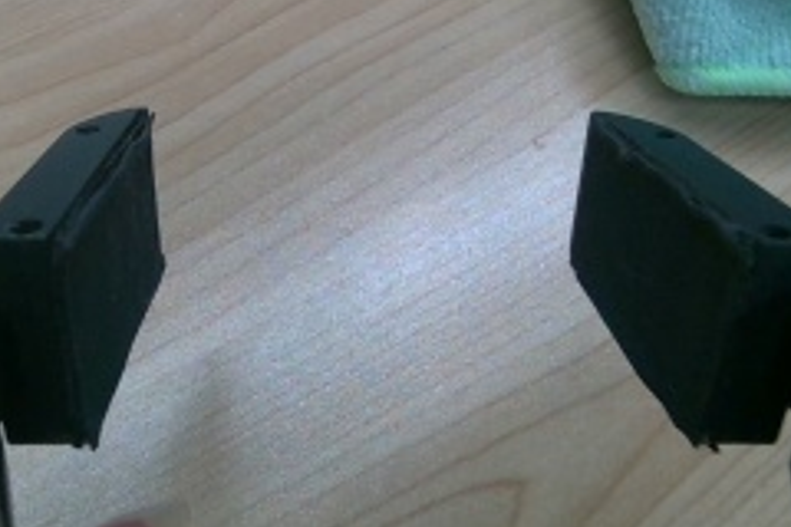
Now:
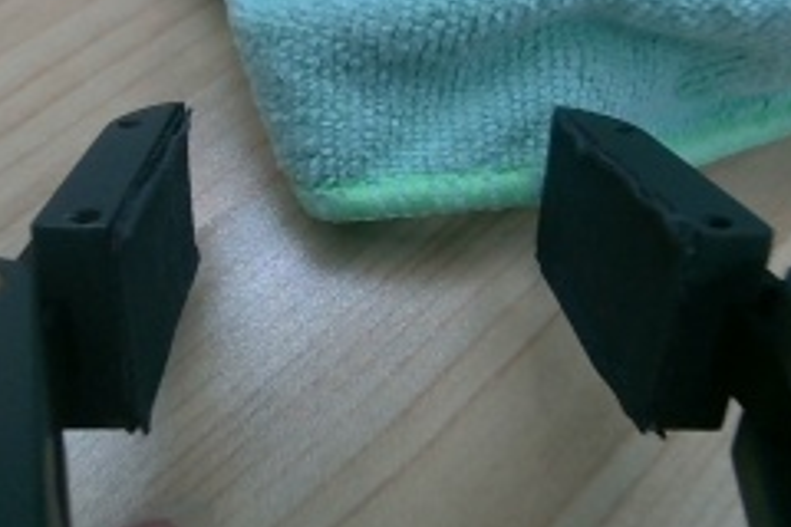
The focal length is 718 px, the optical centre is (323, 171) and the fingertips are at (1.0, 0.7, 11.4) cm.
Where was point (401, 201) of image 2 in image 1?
[752, 83]
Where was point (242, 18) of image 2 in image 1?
out of view
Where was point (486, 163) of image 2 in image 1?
out of view
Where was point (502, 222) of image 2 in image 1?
out of view
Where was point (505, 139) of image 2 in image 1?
out of view
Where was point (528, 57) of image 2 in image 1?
out of view
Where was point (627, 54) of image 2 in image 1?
out of view
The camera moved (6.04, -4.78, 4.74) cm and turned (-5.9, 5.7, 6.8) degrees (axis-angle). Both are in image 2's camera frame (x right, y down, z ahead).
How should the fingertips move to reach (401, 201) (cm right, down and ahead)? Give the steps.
Same point in image 1: (752, 83)
Lens distortion: small
With the camera's turn undone = (752, 83) rotated by (5.9, -5.7, -6.8) degrees = (651, -32)
Parallax in x = 651 - 401 = 250 px
Pixels from centre = 651 - 323 = 328 px
Depth = (focal length × move right - pixels from centre × move ahead) / parallax = (718 × 6.04 - 328 × 4.74) / 250 = (4336.72 - 1554.72) / 250 = 2782 / 250 = 11.1 cm
Right of the camera = (x - centre x) × depth / focal length = (401 - 323) × 11.1 / 718 = 1.2 cm
Down from the camera = (y - centre y) × depth / focal length = (201 - 171) × 11.1 / 718 = 0.5 cm
Offset = (right, down, depth) - fingertips = (1.2, 0.5, 11.1) - (1.0, 0.7, 11.4) = (0.2, -0.2, -0.3) cm
If I closed now, would that point be between the fingertips? yes
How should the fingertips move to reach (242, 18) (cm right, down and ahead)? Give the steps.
Same point in image 1: out of view, so can't triangulate
Depth by eye ≈ 10.9 cm
Right of the camera = (x - centre x) × depth / focal length = (242 - 323) × 10.9 / 718 = -1.2 cm
Down from the camera = (y - centre y) × depth / focal length = (18 - 171) × 10.9 / 718 = -2.3 cm
Offset = (right, down, depth) - fingertips = (-1.2, -2.3, 10.9) - (1.0, 0.7, 11.4) = (-2.2, -3.0, -0.5) cm
If I closed now, would that point be between the fingertips? no
